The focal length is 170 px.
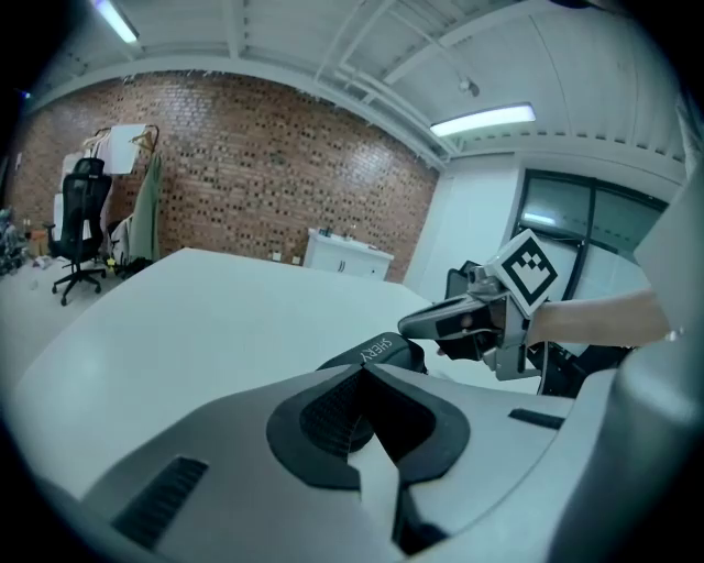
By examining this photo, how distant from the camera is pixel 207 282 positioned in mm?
256

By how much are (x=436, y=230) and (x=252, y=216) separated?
2588mm

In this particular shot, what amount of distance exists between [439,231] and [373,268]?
1334 mm

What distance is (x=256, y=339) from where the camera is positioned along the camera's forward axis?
0.631 feet

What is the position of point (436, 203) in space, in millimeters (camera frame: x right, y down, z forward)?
(1287, -1309, 2519)

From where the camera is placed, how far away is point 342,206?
203.4 cm

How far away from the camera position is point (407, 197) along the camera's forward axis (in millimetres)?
2394

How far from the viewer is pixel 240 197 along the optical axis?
4.869 ft

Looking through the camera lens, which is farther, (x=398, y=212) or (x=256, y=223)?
(x=398, y=212)

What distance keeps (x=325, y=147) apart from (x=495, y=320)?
2.297 metres

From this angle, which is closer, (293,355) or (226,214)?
(293,355)

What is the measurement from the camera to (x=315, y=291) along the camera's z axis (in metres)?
0.379

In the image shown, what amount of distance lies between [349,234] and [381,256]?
559 millimetres

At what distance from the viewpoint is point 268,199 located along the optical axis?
5.358 ft

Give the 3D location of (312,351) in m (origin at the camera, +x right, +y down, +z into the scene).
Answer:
(-0.063, 0.094, 0.211)

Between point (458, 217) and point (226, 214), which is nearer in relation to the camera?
point (226, 214)

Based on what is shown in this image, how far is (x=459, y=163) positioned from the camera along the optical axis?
2140 millimetres
